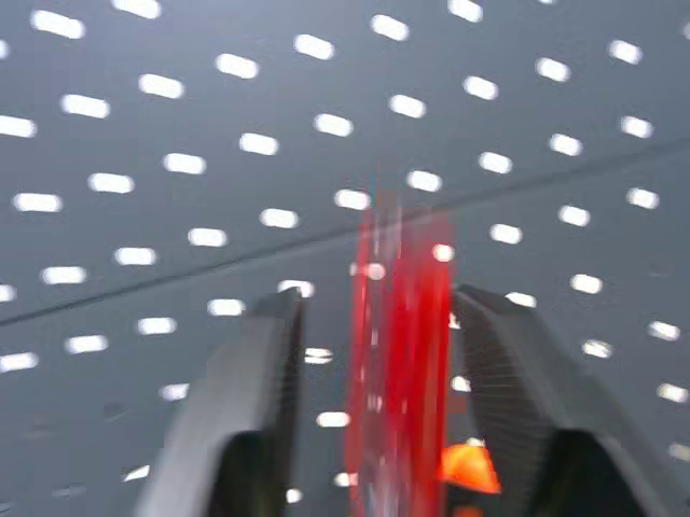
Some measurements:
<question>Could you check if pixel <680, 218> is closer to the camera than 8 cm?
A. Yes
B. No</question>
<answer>B</answer>
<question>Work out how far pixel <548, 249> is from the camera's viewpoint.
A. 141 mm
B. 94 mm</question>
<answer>A</answer>
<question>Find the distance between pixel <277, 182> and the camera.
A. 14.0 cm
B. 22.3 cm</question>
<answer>A</answer>
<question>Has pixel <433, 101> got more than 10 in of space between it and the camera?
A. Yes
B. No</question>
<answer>B</answer>
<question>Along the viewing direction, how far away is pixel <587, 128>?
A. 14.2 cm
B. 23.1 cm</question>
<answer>A</answer>
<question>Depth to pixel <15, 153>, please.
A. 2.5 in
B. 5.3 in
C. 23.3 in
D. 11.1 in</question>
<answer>B</answer>
